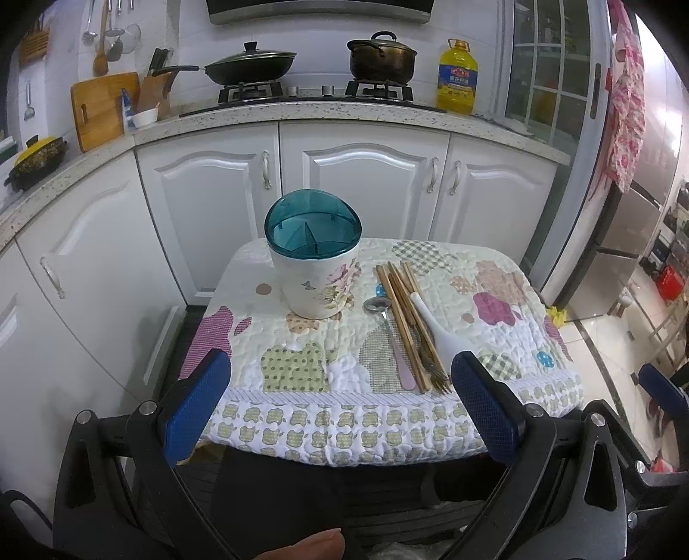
### So how far away from us is the surface at [173, 231] in this picture?
Roughly 735 mm.

### What distance is the surface at [332, 198] from the camera at?
About 358 mm from the camera.

### Measure how far the surface at [296, 109] and the surface at [419, 88] are from each other.
Close to 755 mm.

### How far off is the surface at [297, 417] from whoever took this picture?
I'd estimate 257 mm.

### Depth reading at the surface at [419, 88]?
The camera is 909 mm from the surface at [419, 88].

